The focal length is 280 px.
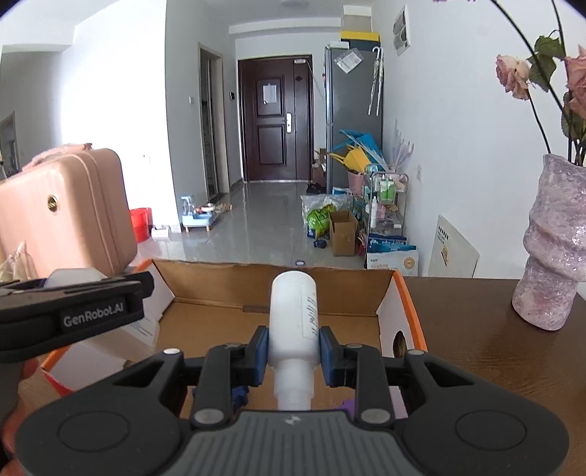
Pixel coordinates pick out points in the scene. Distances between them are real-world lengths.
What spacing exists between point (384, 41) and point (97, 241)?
2.766m

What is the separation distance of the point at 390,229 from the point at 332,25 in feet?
11.232

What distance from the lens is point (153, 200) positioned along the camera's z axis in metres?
2.566

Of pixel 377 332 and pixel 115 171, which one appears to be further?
pixel 115 171

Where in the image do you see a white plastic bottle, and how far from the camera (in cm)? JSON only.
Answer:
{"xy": [294, 319], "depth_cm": 13.2}

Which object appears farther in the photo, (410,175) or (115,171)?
(410,175)

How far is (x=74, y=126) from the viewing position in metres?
2.270

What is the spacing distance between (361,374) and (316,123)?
450.2 centimetres

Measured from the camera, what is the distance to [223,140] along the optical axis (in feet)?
12.080

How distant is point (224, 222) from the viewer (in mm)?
2923

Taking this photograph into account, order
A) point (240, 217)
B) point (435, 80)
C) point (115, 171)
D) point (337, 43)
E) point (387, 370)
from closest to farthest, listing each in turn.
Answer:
1. point (387, 370)
2. point (115, 171)
3. point (435, 80)
4. point (337, 43)
5. point (240, 217)

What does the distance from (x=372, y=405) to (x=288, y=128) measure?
4.552 m

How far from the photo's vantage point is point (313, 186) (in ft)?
12.783

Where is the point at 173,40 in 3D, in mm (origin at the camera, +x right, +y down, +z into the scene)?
(-1151, -1959, 2090)

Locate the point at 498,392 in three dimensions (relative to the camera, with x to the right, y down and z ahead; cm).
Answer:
(5.4, 3.8, 5.1)

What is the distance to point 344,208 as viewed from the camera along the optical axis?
8.163 ft

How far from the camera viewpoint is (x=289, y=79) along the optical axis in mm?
3926

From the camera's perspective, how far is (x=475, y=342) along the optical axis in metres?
0.280
